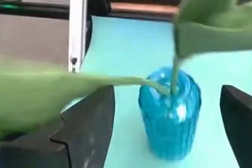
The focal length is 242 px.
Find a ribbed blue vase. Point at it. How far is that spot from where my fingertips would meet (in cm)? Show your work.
Where the fingertips would meet: pixel (171, 95), depth: about 10.9 cm
Ribbed blue vase: pixel (170, 117), depth: about 19.1 cm
Ahead = object depth - fingertip depth = 19.1 - 10.9 = 8.2 cm
Right of the fingertips: about 0.8 cm
Down from the fingertips: about 3.2 cm
Distance = sqrt(ahead^2 + right^2 + down^2) = sqrt(8.2^2 + 0.8^2 + 3.2^2) = 8.8 cm
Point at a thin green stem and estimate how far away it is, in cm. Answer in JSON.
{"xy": [158, 85], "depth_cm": 18.3}
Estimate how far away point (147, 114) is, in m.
0.198
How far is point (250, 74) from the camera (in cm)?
32.6
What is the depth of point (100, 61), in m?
0.361
